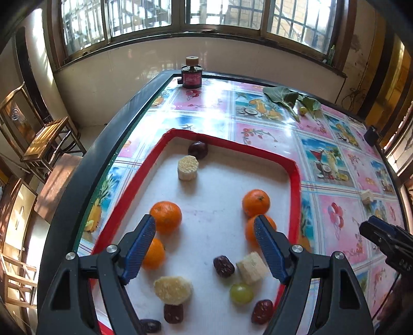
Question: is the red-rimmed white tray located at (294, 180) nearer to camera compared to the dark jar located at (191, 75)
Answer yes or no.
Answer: yes

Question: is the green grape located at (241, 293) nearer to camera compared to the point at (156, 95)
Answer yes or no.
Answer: yes

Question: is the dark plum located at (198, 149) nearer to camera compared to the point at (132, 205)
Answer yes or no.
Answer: no

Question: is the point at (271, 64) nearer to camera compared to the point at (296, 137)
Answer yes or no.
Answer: no

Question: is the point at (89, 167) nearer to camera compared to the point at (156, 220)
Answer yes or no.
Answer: no

